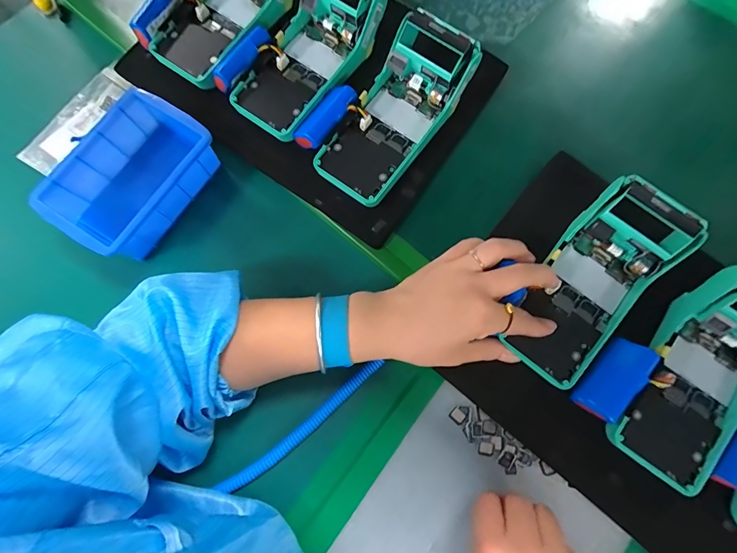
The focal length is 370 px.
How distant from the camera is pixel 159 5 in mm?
367

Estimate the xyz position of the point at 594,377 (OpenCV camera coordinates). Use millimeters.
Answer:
(187, 83, 304)

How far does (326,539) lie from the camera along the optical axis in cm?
30.7

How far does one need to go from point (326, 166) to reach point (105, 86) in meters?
0.26

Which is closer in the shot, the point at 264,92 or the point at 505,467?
the point at 505,467

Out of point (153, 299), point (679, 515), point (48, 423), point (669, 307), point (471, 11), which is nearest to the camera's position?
point (48, 423)

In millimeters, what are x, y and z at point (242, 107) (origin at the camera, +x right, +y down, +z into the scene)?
(-122, -163, 355)

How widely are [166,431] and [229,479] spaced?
3.74 inches

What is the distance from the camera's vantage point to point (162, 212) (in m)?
0.34

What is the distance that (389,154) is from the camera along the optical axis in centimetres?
35.0

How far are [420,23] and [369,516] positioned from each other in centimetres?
42.9

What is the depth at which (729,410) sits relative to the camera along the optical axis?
0.30 meters

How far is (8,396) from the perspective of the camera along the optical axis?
195 millimetres

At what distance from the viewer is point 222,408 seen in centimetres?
28.2

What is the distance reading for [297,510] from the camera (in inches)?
12.35

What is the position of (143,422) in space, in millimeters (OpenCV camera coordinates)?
(-144, 93, 235)

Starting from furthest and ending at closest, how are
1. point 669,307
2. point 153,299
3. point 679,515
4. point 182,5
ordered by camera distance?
point 182,5
point 669,307
point 679,515
point 153,299

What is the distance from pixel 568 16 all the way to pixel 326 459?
20.71 inches

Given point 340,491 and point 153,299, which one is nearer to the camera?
point 153,299

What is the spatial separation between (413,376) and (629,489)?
0.19 m

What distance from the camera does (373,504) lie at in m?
0.31

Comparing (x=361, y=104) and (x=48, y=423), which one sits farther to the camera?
(x=361, y=104)

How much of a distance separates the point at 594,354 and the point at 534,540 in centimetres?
14.7
